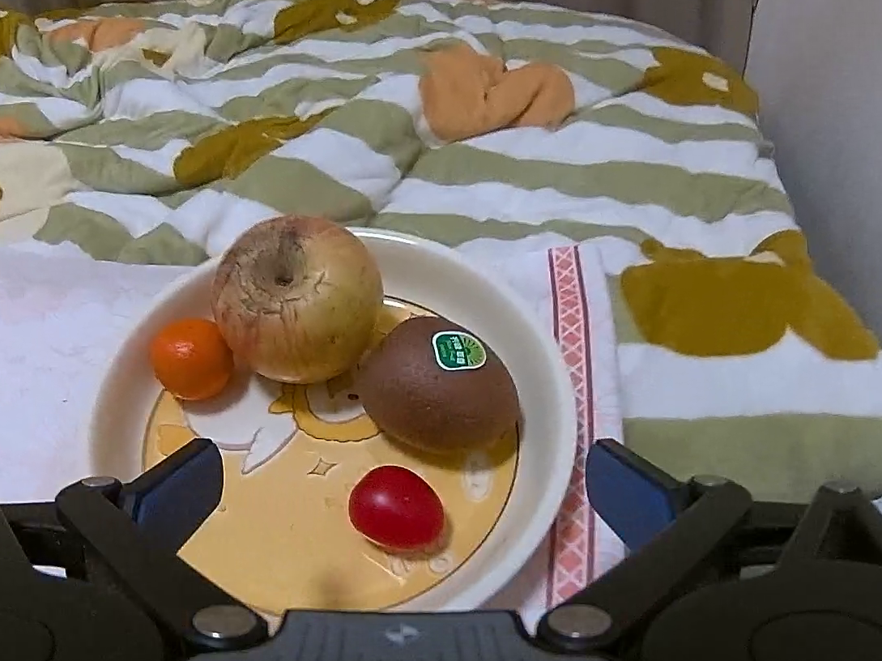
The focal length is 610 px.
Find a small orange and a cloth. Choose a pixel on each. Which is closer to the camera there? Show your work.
Small orange: at (190, 355), depth: about 25.3 cm
Cloth: at (470, 91), depth: about 76.9 cm
Comparison: 25.3 < 76.9
Closer to the camera: small orange
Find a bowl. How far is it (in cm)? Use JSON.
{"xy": [424, 278], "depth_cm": 29.4}
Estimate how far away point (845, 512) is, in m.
0.070
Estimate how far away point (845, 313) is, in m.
0.389
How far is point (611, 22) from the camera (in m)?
1.021
